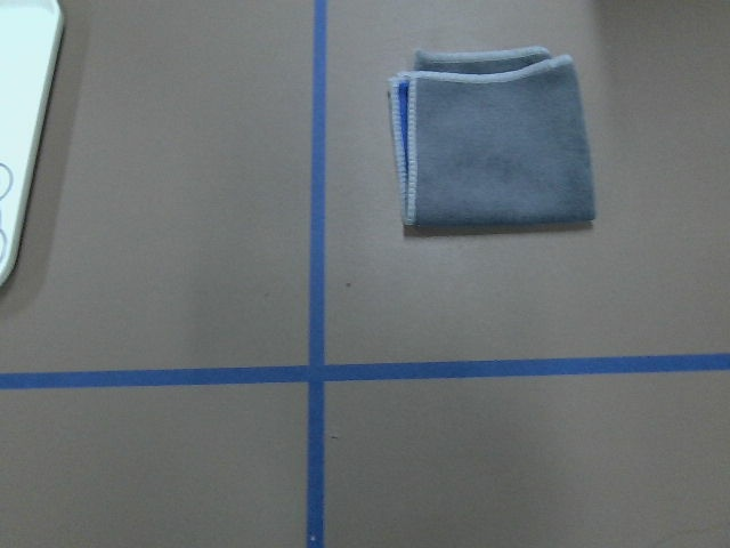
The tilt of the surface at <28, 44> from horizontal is 1 degree.
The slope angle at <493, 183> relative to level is 3 degrees.
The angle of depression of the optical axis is 72 degrees.
